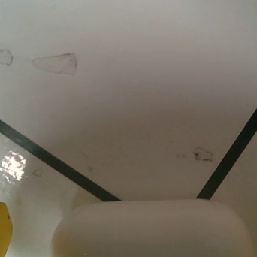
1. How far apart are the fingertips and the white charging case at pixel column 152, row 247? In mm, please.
About 10 millimetres
